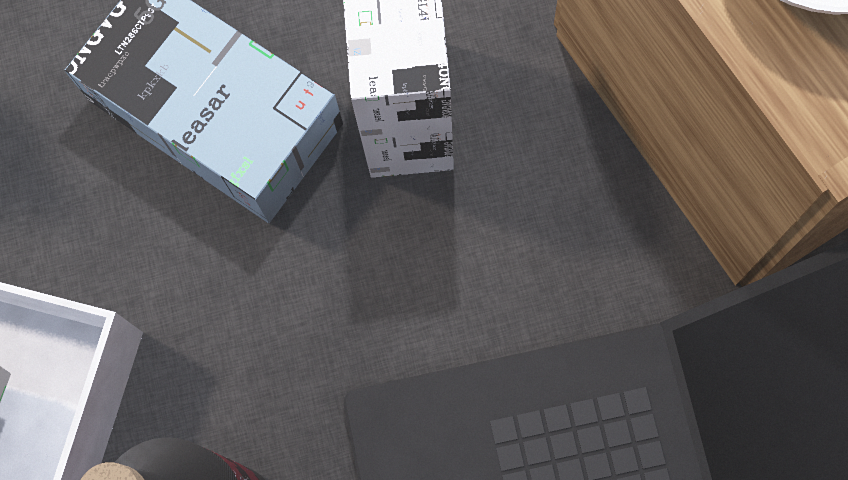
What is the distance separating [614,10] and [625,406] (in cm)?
27.2

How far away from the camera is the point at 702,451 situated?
87.6cm

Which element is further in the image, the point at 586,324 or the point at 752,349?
the point at 586,324

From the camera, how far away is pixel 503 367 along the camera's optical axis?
0.902 meters

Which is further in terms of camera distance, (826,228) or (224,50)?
(224,50)

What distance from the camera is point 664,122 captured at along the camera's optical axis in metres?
0.863

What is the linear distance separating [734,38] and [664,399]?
284mm

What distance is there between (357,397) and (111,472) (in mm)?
311

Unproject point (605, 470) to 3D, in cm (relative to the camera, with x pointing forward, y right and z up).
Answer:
(88.1, 12.4, -15.8)

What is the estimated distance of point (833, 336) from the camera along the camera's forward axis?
2.534 feet

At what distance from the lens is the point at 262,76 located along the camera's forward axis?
0.906 metres

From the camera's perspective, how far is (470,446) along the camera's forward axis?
88.9 centimetres

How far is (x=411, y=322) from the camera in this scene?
0.924 m

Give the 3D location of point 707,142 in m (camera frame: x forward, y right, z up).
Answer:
(0.810, 0.179, 0.062)

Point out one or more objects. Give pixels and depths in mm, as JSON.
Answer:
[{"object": "box", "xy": [208, 99], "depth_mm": 903}]

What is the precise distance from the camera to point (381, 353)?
0.919m

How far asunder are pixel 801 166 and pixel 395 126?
271 mm

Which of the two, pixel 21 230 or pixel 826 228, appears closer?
pixel 826 228
